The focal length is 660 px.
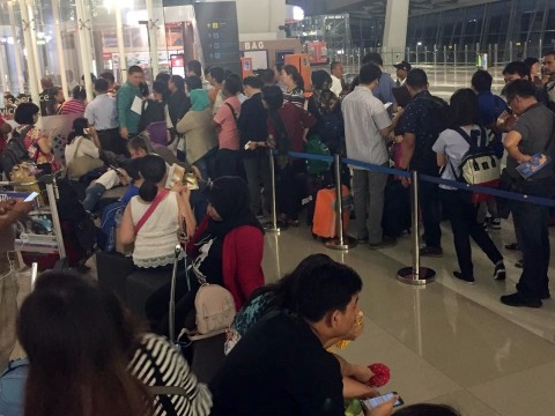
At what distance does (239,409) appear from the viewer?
2179mm

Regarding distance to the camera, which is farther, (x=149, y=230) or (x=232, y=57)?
(x=232, y=57)

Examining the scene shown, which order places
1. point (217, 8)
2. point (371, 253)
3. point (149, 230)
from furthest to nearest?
point (217, 8) → point (371, 253) → point (149, 230)

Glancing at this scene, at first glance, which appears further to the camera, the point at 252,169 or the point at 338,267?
the point at 252,169

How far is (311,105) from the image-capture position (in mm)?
7580

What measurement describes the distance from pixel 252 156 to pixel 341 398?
217 inches

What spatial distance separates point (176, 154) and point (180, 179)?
3975 millimetres

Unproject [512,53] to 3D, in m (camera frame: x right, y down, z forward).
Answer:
(6.89, -4.52, 19.18)

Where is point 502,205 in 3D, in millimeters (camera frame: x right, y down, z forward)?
(2042, -26, 5950)

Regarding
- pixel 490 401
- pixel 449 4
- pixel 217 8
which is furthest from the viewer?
pixel 449 4

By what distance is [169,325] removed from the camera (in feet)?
11.9

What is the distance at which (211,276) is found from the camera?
12.1 feet

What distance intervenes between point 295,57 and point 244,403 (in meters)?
12.7

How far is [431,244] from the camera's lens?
6305mm

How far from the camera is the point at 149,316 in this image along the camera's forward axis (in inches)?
156

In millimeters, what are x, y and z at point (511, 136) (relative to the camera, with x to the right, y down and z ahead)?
(1652, -502, 4621)

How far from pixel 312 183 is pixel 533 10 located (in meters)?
18.6

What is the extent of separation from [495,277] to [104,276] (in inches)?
125

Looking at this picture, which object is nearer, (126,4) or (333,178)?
(333,178)

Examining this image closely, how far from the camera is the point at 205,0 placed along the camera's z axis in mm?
15439

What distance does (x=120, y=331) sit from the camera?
5.56 feet

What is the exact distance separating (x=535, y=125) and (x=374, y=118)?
1834 mm

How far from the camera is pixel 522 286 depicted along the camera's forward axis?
4.97 metres
